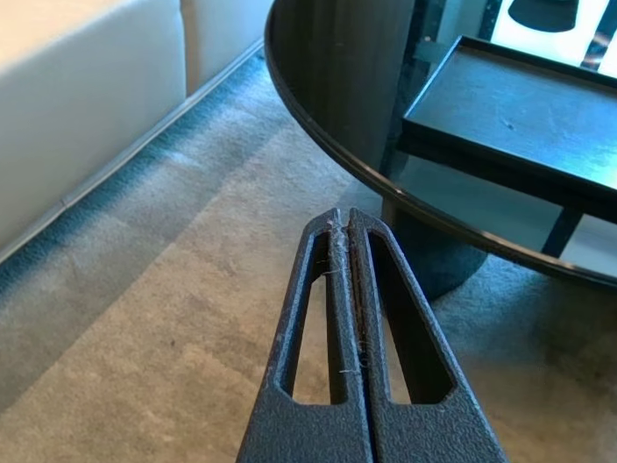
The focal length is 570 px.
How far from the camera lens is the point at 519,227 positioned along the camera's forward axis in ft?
1.865

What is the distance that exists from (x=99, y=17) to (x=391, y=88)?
47.8cm

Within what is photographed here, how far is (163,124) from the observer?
1203 millimetres

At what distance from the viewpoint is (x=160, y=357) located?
93.1cm

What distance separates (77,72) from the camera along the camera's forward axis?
893mm

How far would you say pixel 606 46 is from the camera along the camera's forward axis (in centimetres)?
87.2

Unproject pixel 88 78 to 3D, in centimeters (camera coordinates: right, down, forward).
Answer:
(-34.8, -24.0, 92.0)

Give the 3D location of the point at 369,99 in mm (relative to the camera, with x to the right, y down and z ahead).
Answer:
(74, -159, 718)

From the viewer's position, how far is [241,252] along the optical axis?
111.4cm

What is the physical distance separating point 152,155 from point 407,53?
702mm

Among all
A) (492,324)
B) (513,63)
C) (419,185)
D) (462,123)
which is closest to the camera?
(419,185)

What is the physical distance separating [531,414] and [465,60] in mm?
547

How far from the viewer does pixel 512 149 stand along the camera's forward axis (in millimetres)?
657

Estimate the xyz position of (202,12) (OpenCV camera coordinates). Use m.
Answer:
(-0.210, -0.427, 1.153)

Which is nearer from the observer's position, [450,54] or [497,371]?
[450,54]

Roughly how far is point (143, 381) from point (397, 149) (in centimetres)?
54.5

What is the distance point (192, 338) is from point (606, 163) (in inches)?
26.08

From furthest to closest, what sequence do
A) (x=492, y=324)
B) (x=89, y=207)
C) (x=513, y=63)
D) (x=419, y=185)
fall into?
1. (x=89, y=207)
2. (x=492, y=324)
3. (x=513, y=63)
4. (x=419, y=185)

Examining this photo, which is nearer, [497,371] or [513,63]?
[513,63]

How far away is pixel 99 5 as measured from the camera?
2.982 feet

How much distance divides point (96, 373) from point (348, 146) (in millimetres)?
559

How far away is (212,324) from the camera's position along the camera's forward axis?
0.987 m

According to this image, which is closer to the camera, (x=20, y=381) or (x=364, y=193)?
(x=20, y=381)
